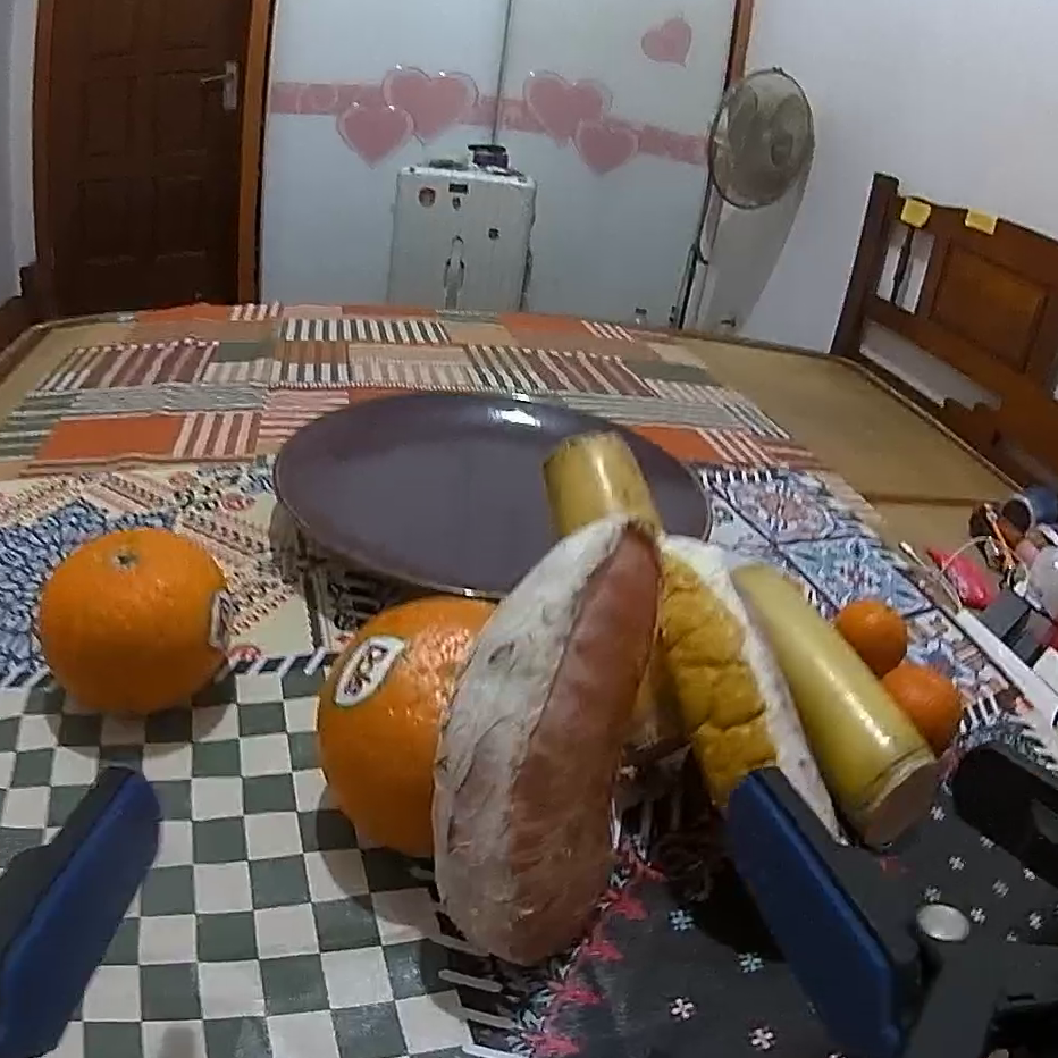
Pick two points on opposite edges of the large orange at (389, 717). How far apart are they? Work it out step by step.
True size ≈ 6.0 cm
Edges: (360, 832), (420, 599)
Size in pixels = √((420 − 360)² + (832 − 599)²) = 241 px
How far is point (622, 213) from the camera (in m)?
2.024
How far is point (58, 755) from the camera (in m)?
0.187
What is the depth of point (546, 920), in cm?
13.4
